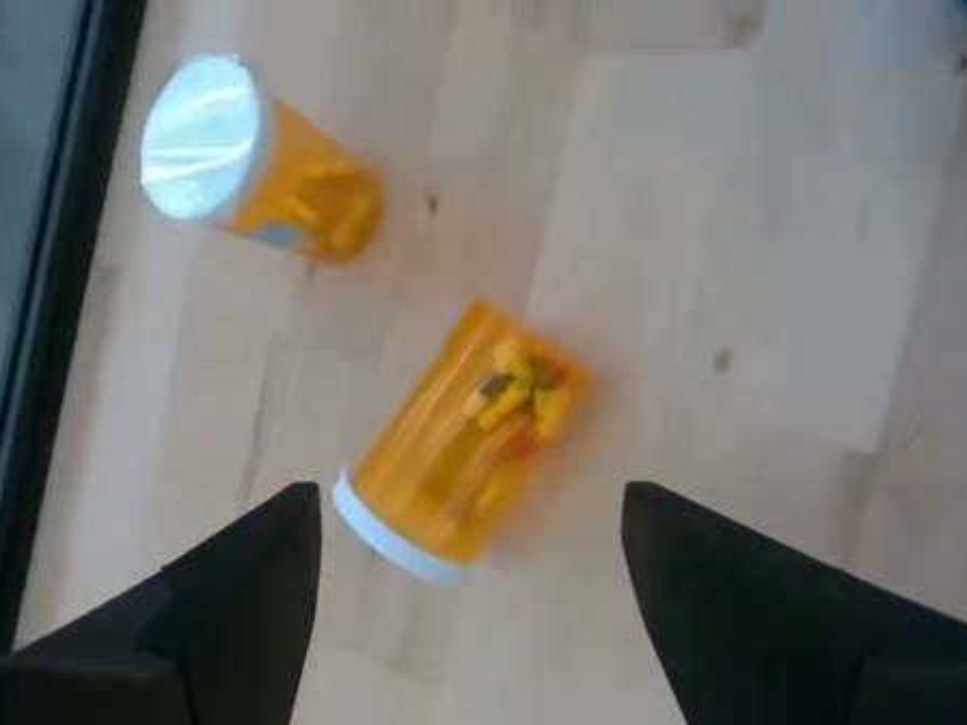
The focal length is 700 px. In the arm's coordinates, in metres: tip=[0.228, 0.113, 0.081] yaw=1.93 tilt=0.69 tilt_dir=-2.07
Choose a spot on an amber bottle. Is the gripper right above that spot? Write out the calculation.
Amber bottle: pixel (460, 441)
Going straight down, the gripper lands at: (612, 508)
Offset right in the picture ≈ -0.028 m
Offset up in the picture ≈ 0.017 m
Picture right, in the arm's axes = (cos(yaw), sin(yaw)) = (cos(1.93), sin(1.93)) = (-0.352, 0.936)
Picture up, in the arm's axes = (-sin(yaw), cos(yaw)) = (-0.936, -0.352)
Move = offset right * picture right + offset up * picture up = -0.028 * (-0.352, 0.936) + 0.017 * (-0.936, -0.352) = (-0.006, -0.032) m
Goal = tip + move = (0.228, 0.113) + (-0.006, -0.032) = (0.222, 0.081) m
Distance to move = sqrt((-0.006)^2 + (-0.032)^2) = 0.033 m
Lined up (within 0.02 m)? 0.033 >= 0.02, so no
